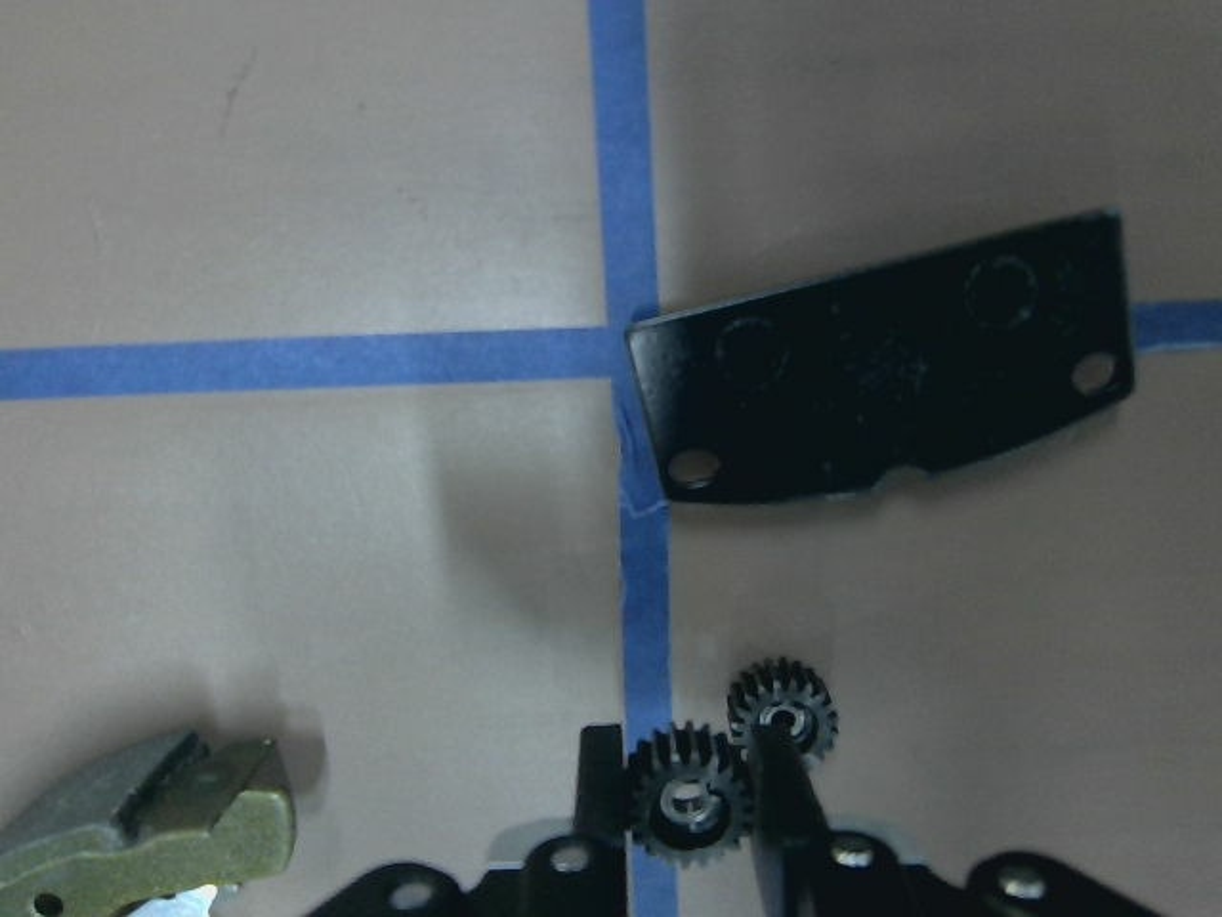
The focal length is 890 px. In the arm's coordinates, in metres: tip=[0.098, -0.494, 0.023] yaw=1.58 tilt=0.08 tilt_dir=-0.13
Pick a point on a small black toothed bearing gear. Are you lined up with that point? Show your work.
Small black toothed bearing gear: pixel (690, 782)
Spot straight below the gripper: (684, 779)
Offset right in the picture ≈ 0.001 m
Offset up in the picture ≈ 0.006 m
Picture right, in the arm's axes = (cos(yaw), sin(yaw)) = (cos(1.58), sin(1.58)) = (-0.009, 1.000)
Picture up, in the arm's axes = (-sin(yaw), cos(yaw)) = (-1.000, -0.009)
Move = offset right × picture right + offset up × picture up = 0.001 × (-0.009, 1.000) + 0.006 × (-1.000, -0.009) = (-0.006, 0.001) m
Target = tip + move = (0.098, -0.494) + (-0.006, 0.001) = (0.092, -0.493) m
Length of the move = √((-0.006)² + 0.001²) = 0.006 m
Lined up (within 0.02 m)? 0.006 < 0.02, so yes
